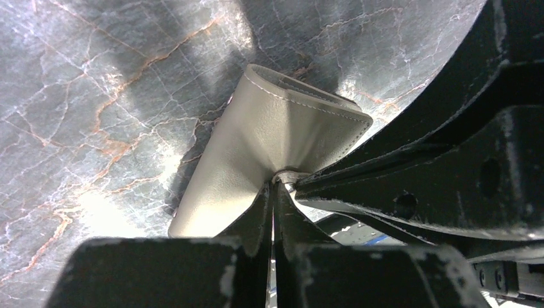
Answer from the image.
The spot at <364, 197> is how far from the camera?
102 mm
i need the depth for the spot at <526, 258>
68 mm
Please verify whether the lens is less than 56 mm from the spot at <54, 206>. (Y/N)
N
